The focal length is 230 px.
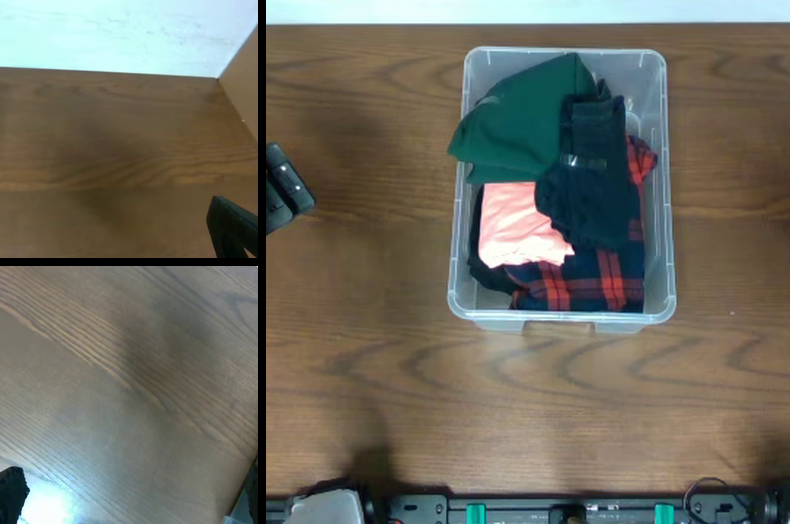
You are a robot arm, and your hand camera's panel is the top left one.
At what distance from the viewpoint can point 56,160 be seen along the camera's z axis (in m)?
0.45

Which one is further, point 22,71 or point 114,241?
point 22,71

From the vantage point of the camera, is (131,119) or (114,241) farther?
(131,119)

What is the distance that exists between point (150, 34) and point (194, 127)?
0.26m

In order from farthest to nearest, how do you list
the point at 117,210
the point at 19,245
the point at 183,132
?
the point at 183,132, the point at 117,210, the point at 19,245

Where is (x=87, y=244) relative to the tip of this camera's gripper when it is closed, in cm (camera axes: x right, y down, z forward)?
(-5.3, 15.6, 28.3)

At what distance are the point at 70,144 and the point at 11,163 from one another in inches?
4.94

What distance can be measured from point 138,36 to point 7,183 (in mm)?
468

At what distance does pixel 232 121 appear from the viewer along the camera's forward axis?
26.46 inches

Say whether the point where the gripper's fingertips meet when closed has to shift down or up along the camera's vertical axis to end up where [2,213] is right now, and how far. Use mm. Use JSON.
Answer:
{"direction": "down", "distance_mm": 108}

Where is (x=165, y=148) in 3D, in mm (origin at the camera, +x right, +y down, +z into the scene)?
(80, 45, 551)

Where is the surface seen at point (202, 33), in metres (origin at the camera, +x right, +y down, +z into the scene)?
(0.190, -0.251, 0.649)

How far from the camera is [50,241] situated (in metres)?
0.36

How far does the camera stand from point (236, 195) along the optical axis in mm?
524

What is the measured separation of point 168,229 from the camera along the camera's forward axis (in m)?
0.43

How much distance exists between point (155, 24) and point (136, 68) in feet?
0.44

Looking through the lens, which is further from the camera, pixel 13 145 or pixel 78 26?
pixel 78 26

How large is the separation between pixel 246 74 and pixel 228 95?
3.20 inches

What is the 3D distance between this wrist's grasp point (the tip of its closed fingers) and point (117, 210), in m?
0.35

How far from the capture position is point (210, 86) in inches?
29.64

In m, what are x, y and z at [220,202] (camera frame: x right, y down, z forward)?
(0.035, 0.029, 0.096)

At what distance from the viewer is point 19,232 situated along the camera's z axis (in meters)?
0.35

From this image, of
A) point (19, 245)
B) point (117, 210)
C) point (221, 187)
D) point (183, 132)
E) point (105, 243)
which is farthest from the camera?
point (183, 132)

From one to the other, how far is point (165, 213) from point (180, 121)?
0.826 feet

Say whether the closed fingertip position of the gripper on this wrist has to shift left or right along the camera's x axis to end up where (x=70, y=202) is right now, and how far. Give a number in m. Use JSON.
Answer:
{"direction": "left", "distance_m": 0.092}

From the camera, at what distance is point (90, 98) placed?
1.915ft

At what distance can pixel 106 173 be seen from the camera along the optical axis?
46.8 cm
